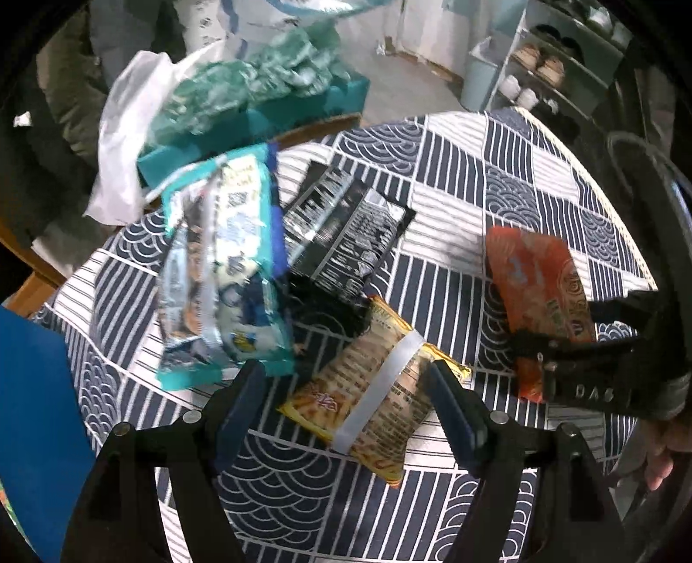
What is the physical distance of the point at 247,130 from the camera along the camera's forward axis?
278 millimetres

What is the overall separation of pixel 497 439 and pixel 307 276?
0.393ft

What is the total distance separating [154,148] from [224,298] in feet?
0.79

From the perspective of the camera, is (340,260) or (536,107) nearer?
(340,260)

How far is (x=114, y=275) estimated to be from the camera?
14.8cm

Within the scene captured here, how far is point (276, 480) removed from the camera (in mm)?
119

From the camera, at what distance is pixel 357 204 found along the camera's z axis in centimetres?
17.8

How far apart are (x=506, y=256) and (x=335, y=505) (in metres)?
0.20

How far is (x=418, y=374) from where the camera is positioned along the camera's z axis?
0.12m

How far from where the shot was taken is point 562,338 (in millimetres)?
131

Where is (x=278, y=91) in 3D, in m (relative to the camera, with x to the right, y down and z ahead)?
(-0.076, -0.218, 0.244)

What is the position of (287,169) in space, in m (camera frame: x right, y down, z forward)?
(-0.046, -0.088, 0.193)

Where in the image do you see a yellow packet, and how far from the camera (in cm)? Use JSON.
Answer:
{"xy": [373, 386], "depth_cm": 12.0}

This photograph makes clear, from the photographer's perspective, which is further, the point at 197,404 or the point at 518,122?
the point at 518,122

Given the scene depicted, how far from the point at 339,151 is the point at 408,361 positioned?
175 mm

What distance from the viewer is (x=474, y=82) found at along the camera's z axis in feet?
2.70

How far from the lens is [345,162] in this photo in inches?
8.20

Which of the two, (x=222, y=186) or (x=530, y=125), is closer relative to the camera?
(x=222, y=186)
